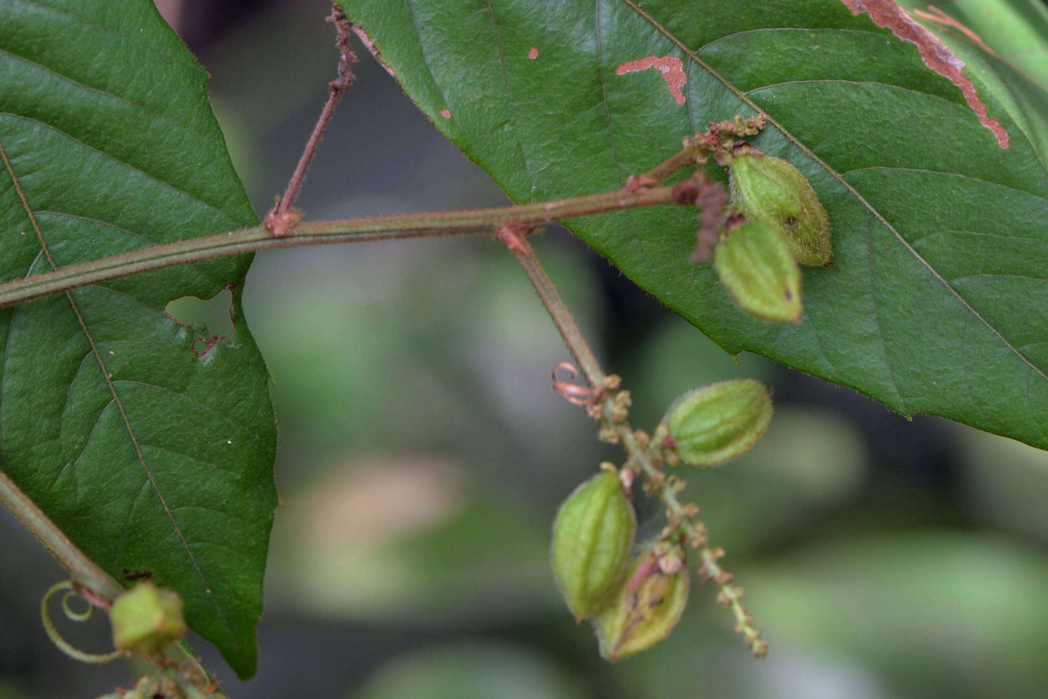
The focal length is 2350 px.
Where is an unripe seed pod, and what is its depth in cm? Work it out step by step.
Pixel: (593, 543)
Endpoints: (578, 621), (605, 469)
Apparent size = sqrt((605 - 578)^2 + (621 - 469)^2) = 154 px
Physical size ≈ 1.3 cm
Depth = focal length * physical size / apparent size = 2350 * 1.3 / 154 = 19.8 cm
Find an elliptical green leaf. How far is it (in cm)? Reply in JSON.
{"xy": [5, 175], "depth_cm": 19.8}
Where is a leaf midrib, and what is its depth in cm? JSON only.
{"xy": [671, 40], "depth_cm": 19.0}
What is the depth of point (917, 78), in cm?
18.8
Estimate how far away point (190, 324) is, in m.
0.20
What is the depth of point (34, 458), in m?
0.20
